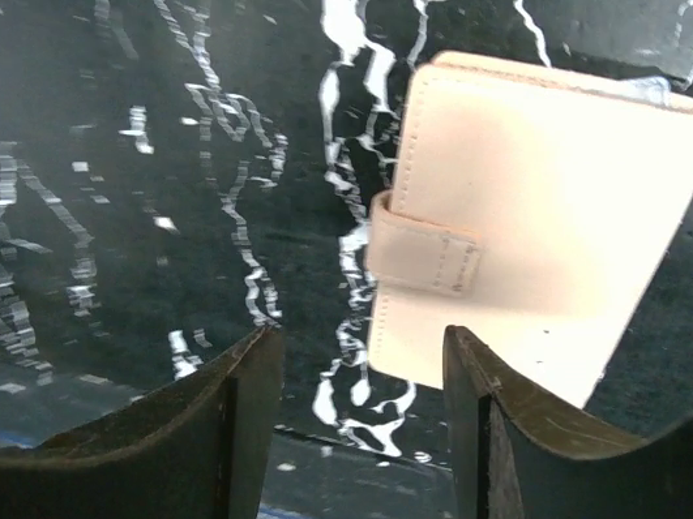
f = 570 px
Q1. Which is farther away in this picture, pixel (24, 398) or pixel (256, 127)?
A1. pixel (24, 398)

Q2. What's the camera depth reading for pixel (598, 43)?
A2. around 140 mm

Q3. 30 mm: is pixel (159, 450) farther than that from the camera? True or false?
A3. true

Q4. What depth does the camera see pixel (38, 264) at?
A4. around 243 mm

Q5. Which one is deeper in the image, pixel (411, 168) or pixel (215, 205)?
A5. pixel (215, 205)

